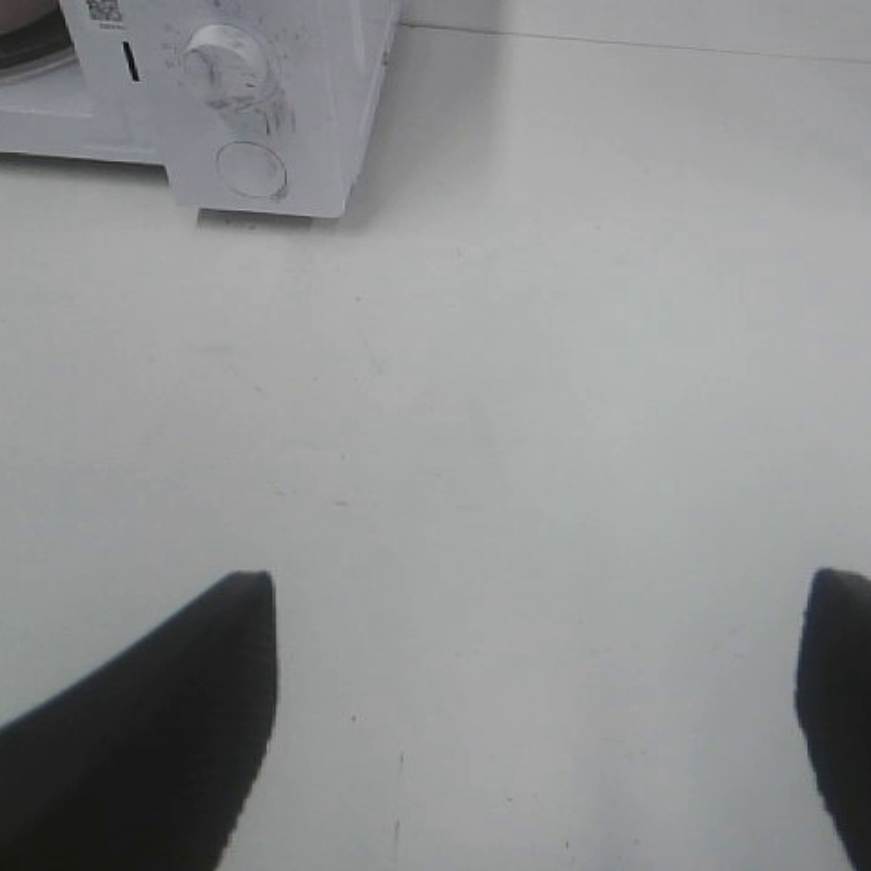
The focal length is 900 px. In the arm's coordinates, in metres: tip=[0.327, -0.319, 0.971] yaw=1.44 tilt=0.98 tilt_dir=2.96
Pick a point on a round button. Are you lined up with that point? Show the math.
Round button: pixel (249, 167)
Where the gripper would land if lowered straight down: below the image
Gap right in the image ≈ -0.132 m
Gap up in the image ≈ 0.338 m
Image right, in the arm's axes = (cos(yaw), sin(yaw)) = (cos(1.44), sin(1.44)) = (0.130, 0.991)
Image up, in the arm's axes = (-sin(yaw), cos(yaw)) = (-0.991, 0.130)
Move = gap right × image right + gap up × image up = -0.132 × (0.130, 0.991) + 0.338 × (-0.991, 0.130) = (-0.352, -0.087) m
New position = tip + move = (0.327, -0.319) + (-0.352, -0.087) = (-0.025, -0.406) m
Distance to move = √((-0.352)² + (-0.087)²) = 0.363 m
Lined up (within 0.02 m)? 0.363 ≥ 0.02, so no
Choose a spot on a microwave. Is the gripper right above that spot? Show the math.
Microwave: pixel (242, 95)
Where the gripper would land if lowered straight down: below the image
Gap right in the image ≈ -0.123 m
Gap up in the image ≈ 0.325 m
Image right, in the arm's axes = (cos(yaw), sin(yaw)) = (cos(1.44), sin(1.44)) = (0.130, 0.991)
Image up, in the arm's axes = (-sin(yaw), cos(yaw)) = (-0.991, 0.130)
Move = gap right × image right + gap up × image up = -0.123 × (0.130, 0.991) + 0.325 × (-0.991, 0.130) = (-0.338, -0.080) m
New position = tip + move = (0.327, -0.319) + (-0.338, -0.080) = (-0.011, -0.399) m
Distance to move = √((-0.338)² + (-0.080)²) = 0.347 m
Lined up (within 0.02 m)? 0.347 ≥ 0.02, so no
